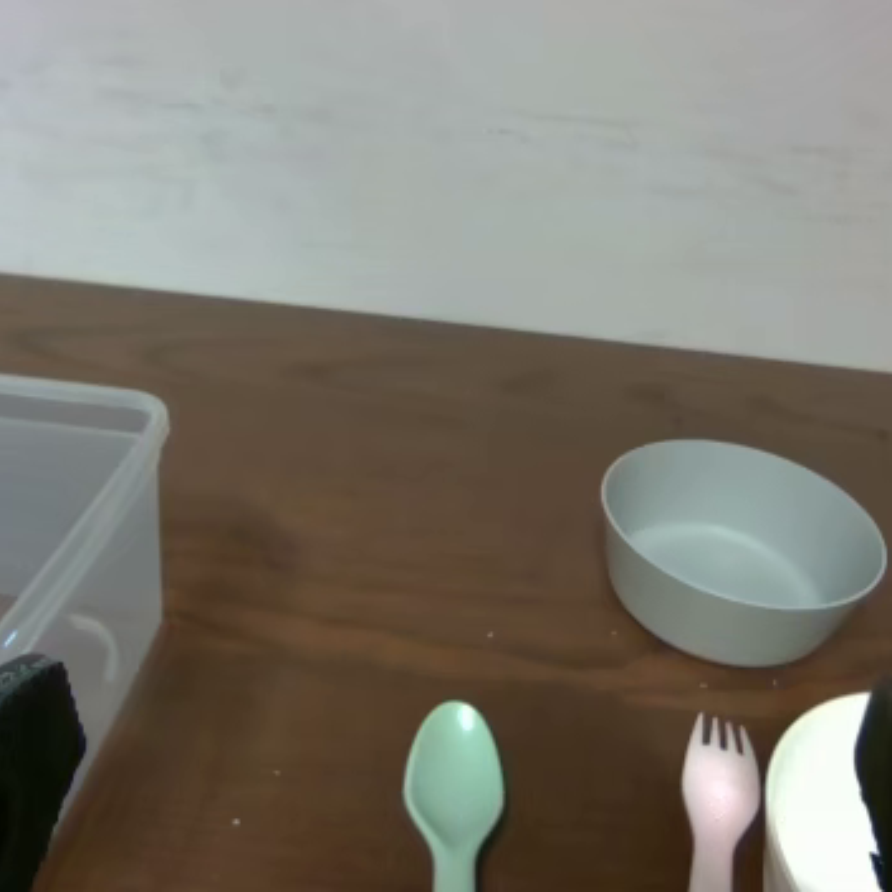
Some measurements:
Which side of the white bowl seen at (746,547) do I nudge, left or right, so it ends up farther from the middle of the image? left
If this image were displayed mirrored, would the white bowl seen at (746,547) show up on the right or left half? left
